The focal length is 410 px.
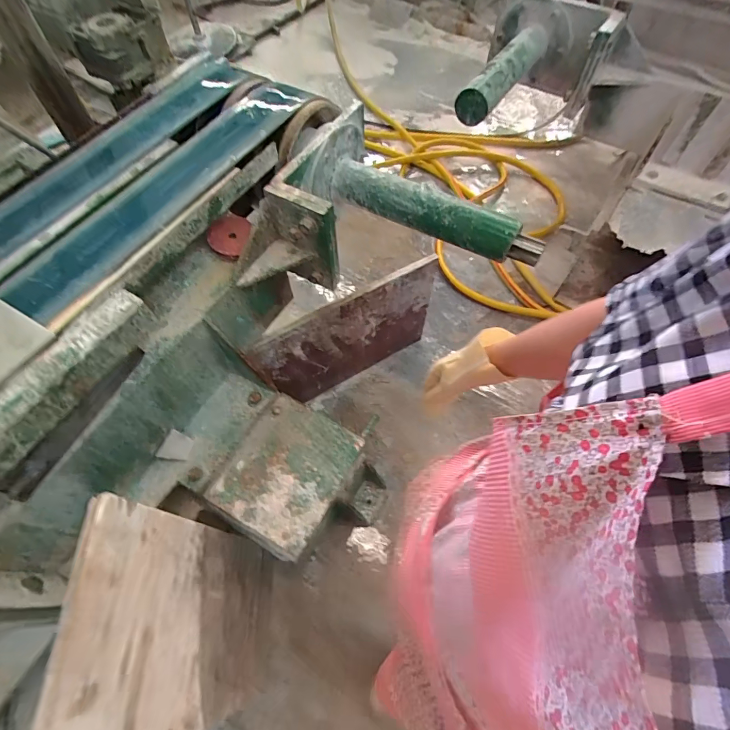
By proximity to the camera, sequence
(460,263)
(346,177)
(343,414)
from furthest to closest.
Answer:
(460,263)
(343,414)
(346,177)

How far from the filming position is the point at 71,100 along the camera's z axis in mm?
764

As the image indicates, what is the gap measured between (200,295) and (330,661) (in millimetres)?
908

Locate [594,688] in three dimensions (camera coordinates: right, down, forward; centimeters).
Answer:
(9.4, 13.2, 16.6)

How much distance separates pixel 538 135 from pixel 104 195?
219.2 centimetres

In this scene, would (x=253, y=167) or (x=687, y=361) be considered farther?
(x=253, y=167)

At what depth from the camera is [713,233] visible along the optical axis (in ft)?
0.69

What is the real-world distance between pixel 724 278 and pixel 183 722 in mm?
874

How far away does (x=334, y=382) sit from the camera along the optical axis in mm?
1321

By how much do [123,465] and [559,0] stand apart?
154.8cm

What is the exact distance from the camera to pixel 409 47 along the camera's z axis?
7.256 ft

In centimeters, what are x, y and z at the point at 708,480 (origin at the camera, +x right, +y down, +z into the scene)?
(13.1, 4.4, 15.5)

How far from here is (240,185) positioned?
0.71 meters

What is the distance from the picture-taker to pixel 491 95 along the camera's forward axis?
1001 mm

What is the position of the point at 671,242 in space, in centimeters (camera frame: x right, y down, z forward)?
(89.5, -35.9, 118.6)

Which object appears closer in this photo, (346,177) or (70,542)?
(70,542)

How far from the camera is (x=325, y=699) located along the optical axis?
955 mm

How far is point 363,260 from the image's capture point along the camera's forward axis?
1.61 metres

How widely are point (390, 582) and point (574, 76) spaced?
5.269 ft

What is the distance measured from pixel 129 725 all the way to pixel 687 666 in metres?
0.65

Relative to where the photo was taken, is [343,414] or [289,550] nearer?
[289,550]

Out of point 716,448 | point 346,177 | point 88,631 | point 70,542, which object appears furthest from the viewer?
point 346,177

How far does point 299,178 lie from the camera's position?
0.78 metres
